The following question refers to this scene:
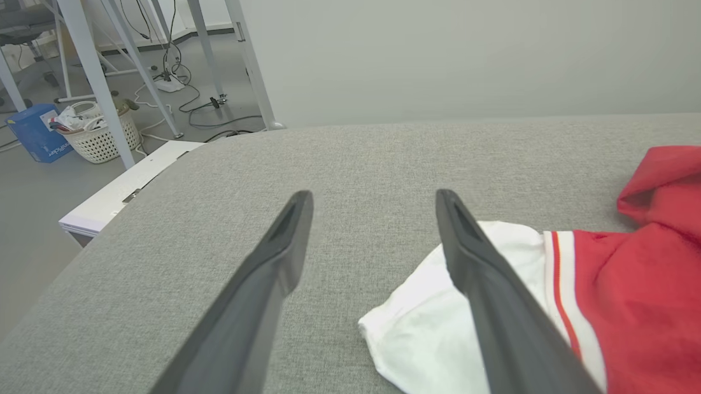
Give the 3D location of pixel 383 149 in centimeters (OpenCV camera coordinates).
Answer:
(3.7, -5.3, 33.9)

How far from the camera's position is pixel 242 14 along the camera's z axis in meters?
0.556

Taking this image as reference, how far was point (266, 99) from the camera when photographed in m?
0.668

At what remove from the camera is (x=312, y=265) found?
0.231 metres

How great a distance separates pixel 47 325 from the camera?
237 millimetres

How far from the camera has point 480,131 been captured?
0.352 m

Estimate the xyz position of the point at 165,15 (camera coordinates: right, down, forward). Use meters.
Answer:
(-1.340, -1.313, 2.170)

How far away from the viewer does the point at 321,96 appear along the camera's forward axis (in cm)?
63.7

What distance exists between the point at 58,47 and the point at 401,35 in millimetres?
2393

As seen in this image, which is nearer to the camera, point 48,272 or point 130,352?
point 130,352

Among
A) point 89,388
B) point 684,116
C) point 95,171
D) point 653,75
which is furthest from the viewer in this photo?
point 95,171

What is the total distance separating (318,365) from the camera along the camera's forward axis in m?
0.180

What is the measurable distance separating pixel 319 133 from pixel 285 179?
0.353 feet

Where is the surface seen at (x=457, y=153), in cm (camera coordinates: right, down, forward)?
(11.0, -4.6, 31.3)

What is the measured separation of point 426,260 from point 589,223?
12.8cm

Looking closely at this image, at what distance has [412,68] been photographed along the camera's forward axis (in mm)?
560

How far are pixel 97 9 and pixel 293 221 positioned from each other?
10.263 ft

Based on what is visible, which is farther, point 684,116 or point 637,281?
point 684,116

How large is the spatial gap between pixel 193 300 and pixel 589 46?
0.653m

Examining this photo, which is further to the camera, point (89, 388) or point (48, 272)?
point (48, 272)

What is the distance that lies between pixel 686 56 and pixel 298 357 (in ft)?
2.360

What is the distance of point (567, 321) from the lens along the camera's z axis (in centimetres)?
16.8

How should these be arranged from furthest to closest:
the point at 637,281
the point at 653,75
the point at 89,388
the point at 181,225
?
the point at 653,75 > the point at 181,225 > the point at 89,388 > the point at 637,281
